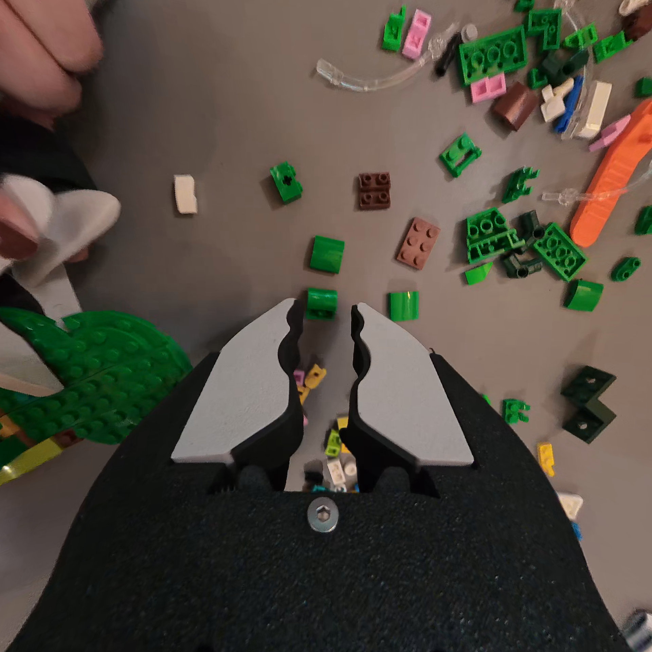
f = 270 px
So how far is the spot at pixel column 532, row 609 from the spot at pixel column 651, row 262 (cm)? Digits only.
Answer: 22
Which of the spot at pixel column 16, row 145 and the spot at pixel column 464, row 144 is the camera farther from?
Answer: spot at pixel column 464, row 144
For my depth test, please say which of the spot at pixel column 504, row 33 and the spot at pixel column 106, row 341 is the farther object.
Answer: spot at pixel column 504, row 33
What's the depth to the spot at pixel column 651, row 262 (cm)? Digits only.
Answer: 16
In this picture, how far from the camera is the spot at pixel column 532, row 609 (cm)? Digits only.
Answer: 4
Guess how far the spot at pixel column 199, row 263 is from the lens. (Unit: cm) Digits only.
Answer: 15
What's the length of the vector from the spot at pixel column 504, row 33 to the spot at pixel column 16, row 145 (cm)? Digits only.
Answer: 21
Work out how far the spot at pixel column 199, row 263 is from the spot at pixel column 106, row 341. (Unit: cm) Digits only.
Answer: 6
